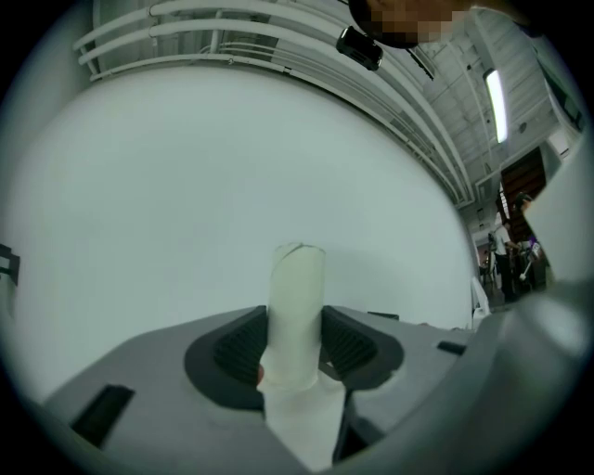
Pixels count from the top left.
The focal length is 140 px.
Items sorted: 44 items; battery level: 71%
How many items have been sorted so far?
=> 44 items
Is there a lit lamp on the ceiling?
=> Yes, a bright strip light.
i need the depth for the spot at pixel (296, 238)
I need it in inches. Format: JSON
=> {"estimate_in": 11.7}
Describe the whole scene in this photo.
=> A wide fisheye view shows a gripper with dark ribbed pads holding a pale, roughly cylindrical object in front of a large plain white surface. Above are white pipes or rails and a ceiling with a bright strip light. On the right, part of a busy room is visible, with at least one person in the background.
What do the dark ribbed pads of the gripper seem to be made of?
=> They seem to be made of rubber or a soft plastic.
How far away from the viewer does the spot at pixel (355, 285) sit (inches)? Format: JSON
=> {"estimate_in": 12.6}
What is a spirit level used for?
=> It is used to check whether a surface is perfectly horizontal or vertical.
